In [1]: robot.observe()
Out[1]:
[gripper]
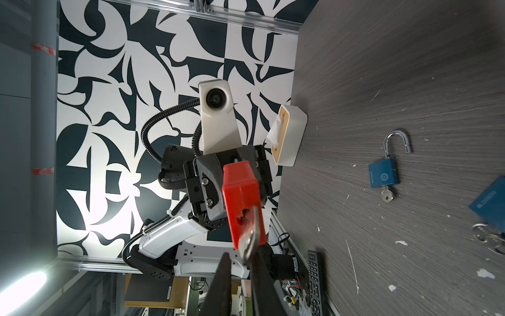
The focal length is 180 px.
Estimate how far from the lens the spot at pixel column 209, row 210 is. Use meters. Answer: 0.198
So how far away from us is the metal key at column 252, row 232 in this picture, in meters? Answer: 0.093
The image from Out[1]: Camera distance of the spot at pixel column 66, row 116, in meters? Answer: 0.715
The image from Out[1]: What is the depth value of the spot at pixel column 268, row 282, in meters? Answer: 0.071
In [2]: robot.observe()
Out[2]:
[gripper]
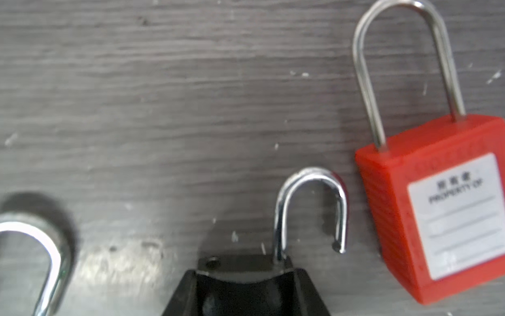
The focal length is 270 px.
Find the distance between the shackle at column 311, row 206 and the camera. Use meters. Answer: 0.102
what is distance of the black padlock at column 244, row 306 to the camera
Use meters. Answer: 0.088
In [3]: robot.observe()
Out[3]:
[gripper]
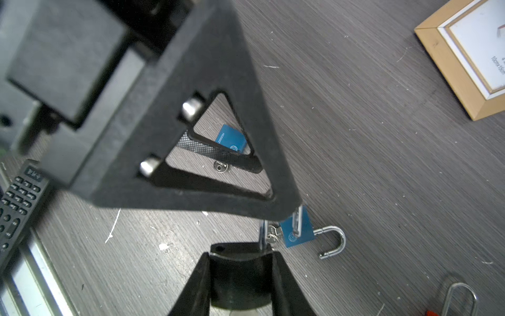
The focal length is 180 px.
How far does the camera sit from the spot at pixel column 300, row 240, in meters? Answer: 0.202
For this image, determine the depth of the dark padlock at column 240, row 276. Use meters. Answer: 0.082
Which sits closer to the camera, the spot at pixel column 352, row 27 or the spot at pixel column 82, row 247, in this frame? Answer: spot at pixel column 82, row 247
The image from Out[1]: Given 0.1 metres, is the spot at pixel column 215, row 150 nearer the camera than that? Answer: No
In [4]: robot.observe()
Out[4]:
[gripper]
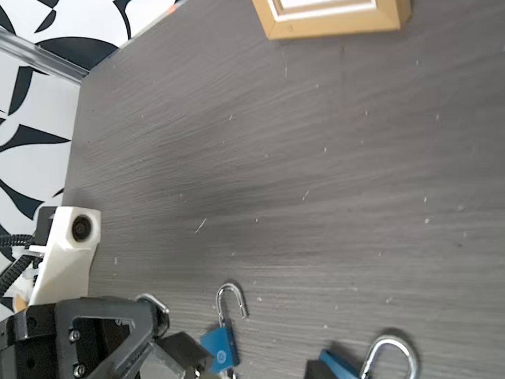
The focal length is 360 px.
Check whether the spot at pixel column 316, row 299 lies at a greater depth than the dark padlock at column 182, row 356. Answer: Yes
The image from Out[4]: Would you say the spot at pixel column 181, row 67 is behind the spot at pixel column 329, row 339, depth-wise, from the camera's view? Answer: Yes
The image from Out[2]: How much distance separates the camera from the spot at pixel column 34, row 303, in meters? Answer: 0.102
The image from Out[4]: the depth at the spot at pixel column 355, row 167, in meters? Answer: 0.310
